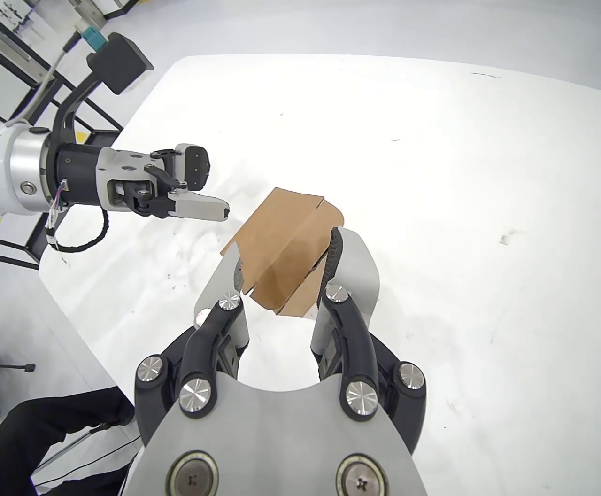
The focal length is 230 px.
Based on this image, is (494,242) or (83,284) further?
(83,284)

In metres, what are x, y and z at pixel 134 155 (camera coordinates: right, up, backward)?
(-0.156, 0.087, -0.233)

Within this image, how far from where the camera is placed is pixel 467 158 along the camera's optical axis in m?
0.24

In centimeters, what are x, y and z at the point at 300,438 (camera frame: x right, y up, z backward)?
(0.4, -4.7, -5.0)

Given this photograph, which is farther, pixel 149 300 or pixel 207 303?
pixel 149 300

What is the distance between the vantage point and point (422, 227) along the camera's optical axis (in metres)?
0.23

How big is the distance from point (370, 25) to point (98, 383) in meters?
2.65

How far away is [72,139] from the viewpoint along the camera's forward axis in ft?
0.67

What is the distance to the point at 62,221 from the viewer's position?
1.486 feet

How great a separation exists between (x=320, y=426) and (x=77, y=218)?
1.900 feet

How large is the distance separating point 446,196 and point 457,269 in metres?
0.08

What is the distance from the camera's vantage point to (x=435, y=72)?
28.9 centimetres

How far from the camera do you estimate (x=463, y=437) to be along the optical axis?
16.5 centimetres

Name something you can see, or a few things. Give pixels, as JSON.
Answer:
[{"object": "carton", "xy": [286, 235]}]

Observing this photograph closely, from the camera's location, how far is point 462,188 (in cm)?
23.1

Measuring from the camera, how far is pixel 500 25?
112.9cm

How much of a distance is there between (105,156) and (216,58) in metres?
0.41

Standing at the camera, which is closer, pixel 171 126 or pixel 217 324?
pixel 217 324
